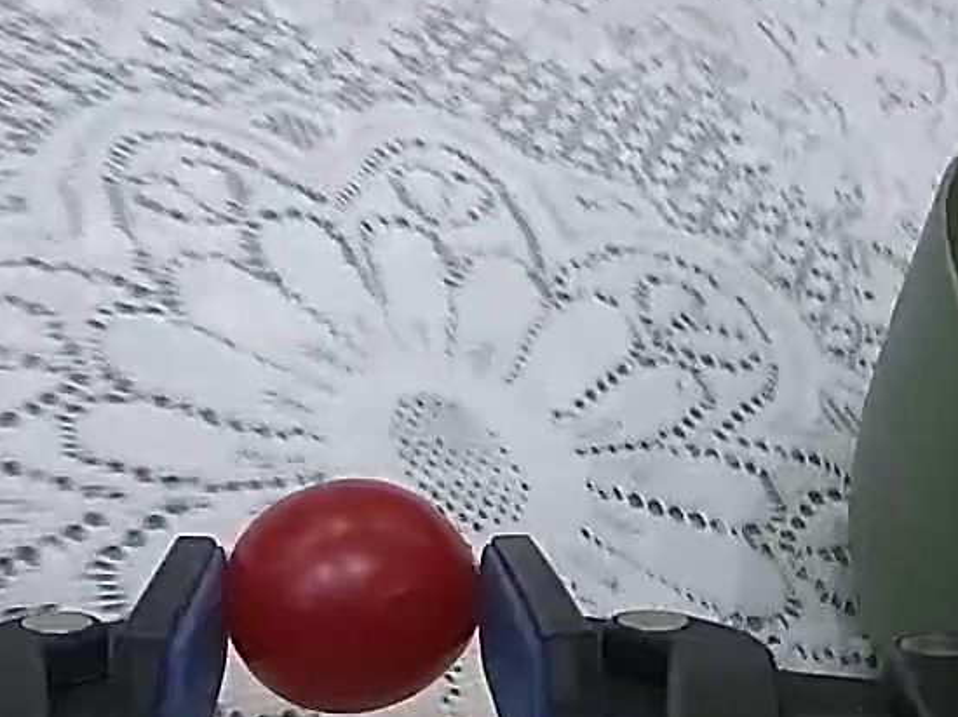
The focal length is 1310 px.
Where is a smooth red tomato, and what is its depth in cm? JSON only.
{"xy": [349, 597], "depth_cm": 14.2}
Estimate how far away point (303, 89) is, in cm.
35.4
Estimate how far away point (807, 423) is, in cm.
30.8
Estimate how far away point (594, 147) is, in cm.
38.0
